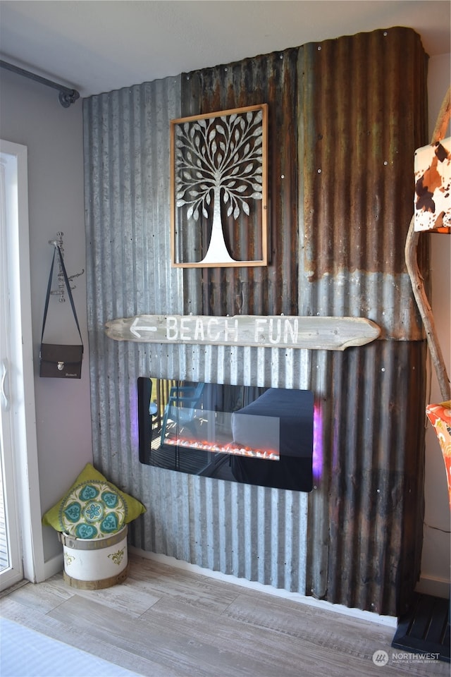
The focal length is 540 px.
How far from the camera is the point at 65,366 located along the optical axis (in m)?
2.78

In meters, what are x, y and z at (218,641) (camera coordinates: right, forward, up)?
(-0.03, 2.33, -1.31)

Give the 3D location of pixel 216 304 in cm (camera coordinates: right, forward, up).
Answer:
(-4, 267, 17)

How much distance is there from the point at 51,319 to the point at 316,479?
5.19ft

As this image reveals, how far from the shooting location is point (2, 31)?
2.21 metres

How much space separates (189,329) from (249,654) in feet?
4.82

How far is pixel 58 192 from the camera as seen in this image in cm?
287

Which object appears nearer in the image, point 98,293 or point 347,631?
point 347,631

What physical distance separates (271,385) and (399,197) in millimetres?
1010

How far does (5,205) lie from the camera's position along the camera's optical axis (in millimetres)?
2639

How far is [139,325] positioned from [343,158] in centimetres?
131

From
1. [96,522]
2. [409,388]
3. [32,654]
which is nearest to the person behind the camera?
[32,654]

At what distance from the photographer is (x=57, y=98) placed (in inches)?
111

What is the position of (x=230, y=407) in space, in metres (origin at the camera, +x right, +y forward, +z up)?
(0.03, 2.66, -0.34)

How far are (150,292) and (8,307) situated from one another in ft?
2.33

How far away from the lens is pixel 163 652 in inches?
89.0

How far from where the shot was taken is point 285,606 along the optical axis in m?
2.58

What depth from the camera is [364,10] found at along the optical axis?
2.08m

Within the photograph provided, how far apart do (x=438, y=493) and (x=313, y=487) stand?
2.01 feet

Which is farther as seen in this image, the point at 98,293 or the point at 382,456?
the point at 98,293

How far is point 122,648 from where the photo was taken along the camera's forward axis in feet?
7.50

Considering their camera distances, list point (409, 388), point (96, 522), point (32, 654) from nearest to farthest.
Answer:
point (32, 654) < point (409, 388) < point (96, 522)
